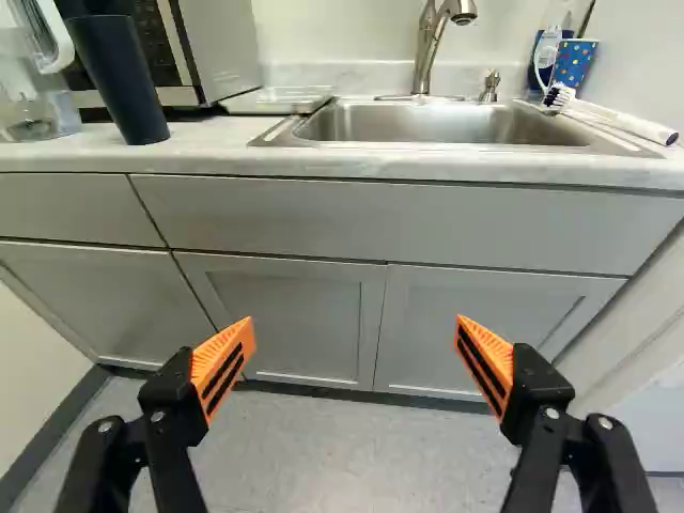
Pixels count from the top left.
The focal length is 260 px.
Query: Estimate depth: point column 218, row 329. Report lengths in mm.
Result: 565 mm.
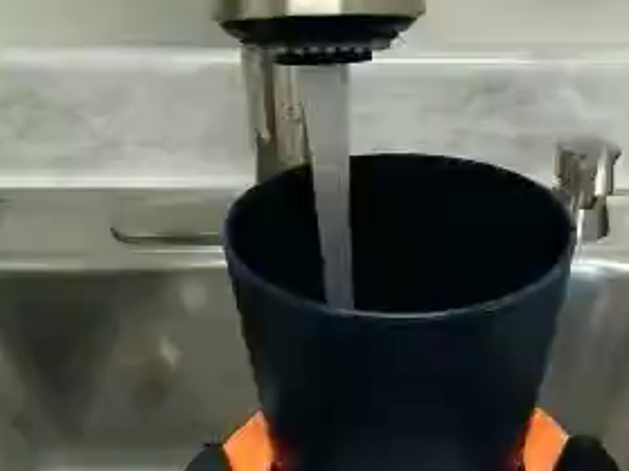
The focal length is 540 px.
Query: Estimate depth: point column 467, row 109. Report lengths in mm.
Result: 401 mm.
